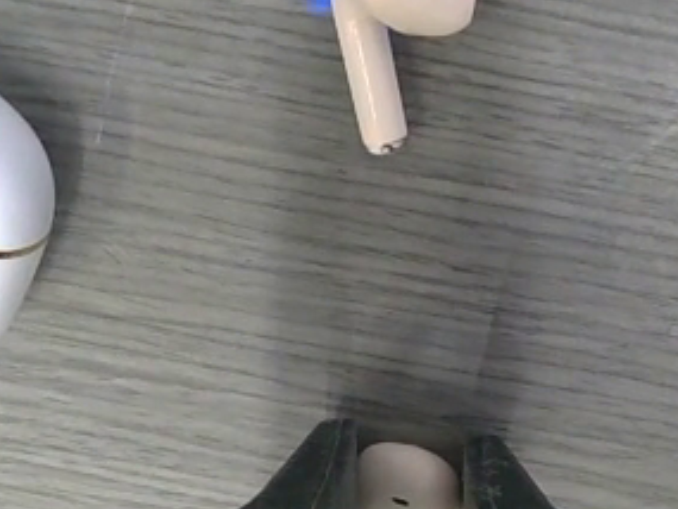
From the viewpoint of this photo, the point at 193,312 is 14.4 cm away.
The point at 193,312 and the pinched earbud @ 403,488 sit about 4.2 cm from each other.
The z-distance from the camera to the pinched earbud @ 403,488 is 14.4 cm.
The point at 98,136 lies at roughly 13.5 cm from the camera.
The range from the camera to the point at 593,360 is 13.7 cm.
